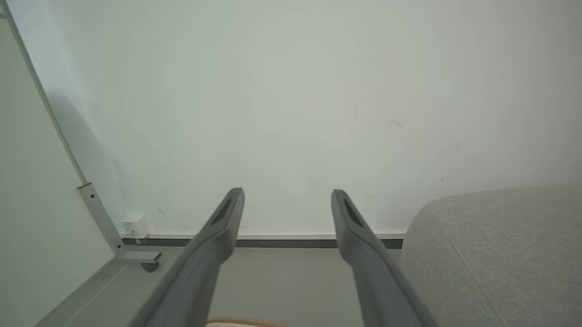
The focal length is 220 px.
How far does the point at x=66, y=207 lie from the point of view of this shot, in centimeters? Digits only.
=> 69.9
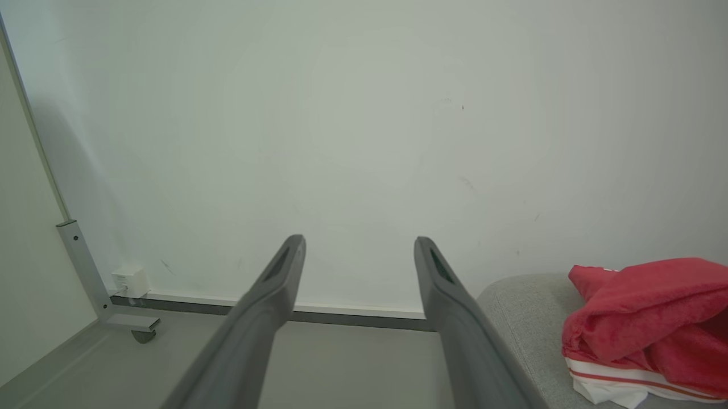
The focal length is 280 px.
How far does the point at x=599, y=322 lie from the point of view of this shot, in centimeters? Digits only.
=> 23.2
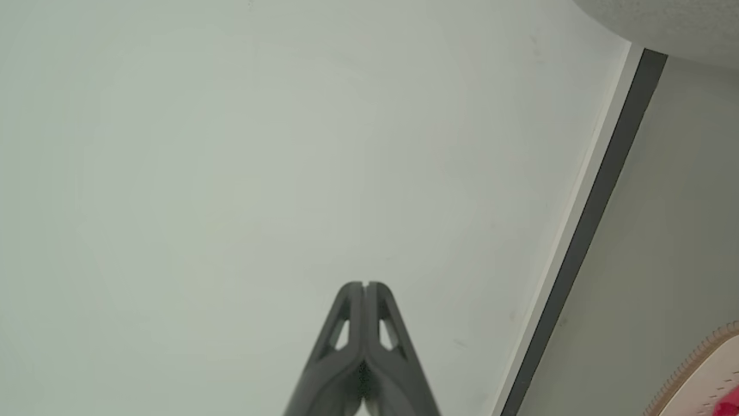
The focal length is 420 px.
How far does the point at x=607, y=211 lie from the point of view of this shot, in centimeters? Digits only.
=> 75.2
